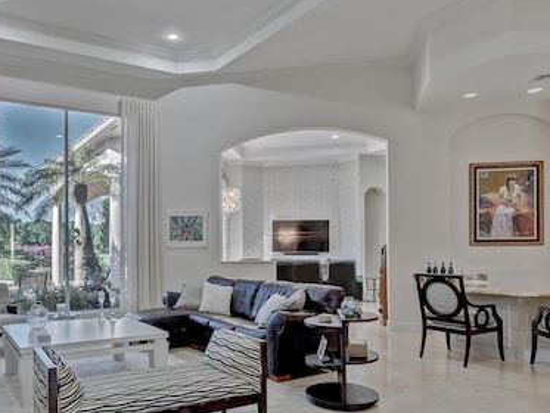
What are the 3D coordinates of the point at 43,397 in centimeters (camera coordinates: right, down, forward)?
(-127, 105, 251)

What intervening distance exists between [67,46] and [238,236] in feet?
21.5

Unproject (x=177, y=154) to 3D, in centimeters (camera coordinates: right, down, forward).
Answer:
(-158, -83, 781)

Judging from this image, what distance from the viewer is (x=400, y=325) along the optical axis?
23.4 ft

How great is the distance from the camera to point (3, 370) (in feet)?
15.1

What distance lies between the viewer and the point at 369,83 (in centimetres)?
748

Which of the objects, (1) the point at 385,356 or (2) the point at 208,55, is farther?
(2) the point at 208,55

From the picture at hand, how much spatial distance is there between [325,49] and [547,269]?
13.7ft

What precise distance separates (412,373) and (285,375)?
1.26 meters

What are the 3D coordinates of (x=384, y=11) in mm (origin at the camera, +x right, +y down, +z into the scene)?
(1154, -2106, 5650)

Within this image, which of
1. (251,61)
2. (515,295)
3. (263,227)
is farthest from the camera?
(263,227)

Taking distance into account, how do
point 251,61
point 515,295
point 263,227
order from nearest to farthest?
point 515,295, point 251,61, point 263,227

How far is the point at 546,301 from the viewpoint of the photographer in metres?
5.51

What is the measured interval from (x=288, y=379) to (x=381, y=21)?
13.5 ft

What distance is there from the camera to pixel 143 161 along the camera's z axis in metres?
7.57

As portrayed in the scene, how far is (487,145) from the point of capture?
24.0 ft

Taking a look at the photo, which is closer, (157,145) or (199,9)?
(199,9)

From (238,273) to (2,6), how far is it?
475 centimetres

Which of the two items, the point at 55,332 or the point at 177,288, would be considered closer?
the point at 55,332

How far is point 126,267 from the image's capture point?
7.33 m

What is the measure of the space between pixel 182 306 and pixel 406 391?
9.83 feet

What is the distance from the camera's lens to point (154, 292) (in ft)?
24.5

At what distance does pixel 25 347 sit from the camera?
3754 mm
